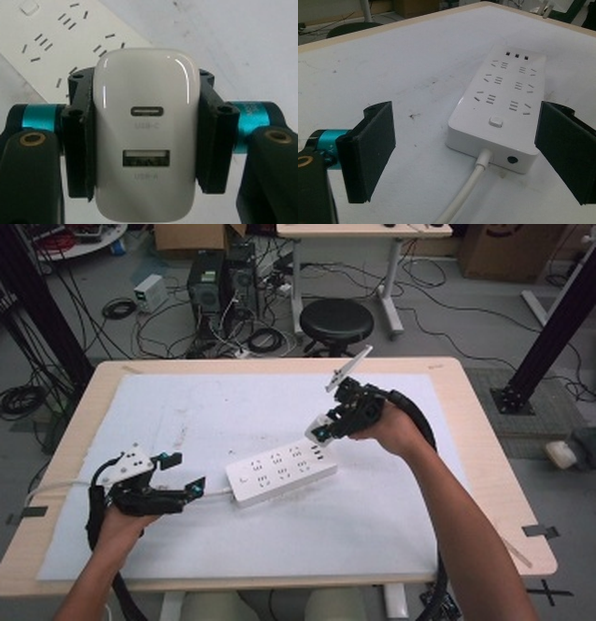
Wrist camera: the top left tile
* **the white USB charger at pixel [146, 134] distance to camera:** 9.4 cm.
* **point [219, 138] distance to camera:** 8.7 cm.
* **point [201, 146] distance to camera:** 9.6 cm.
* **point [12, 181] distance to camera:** 5.8 cm.
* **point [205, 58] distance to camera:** 25.3 cm.
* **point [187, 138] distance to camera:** 9.7 cm.
